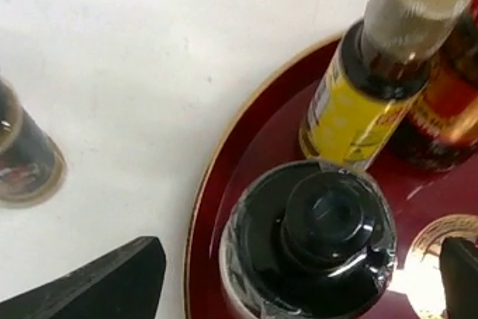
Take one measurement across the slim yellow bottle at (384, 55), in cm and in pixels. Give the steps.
Real span ~ 3.5 cm
Endpoints: (344, 34), (426, 78)
Span in the image = sqrt((426 - 344)**2 + (78 - 34)**2) = 93 px
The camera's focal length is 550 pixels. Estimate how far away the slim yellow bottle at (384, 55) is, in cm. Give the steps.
Distance = focal length * real span / span in the image = 550 * 3.5 / 93 = 20.7 cm
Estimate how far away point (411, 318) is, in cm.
29.1
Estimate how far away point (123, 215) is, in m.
0.283
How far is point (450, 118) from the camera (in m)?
0.252
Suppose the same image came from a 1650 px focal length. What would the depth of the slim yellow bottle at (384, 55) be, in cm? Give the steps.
Distance = focal length * real span / span in the image = 1650 * 3.5 / 93 = 62.1 cm
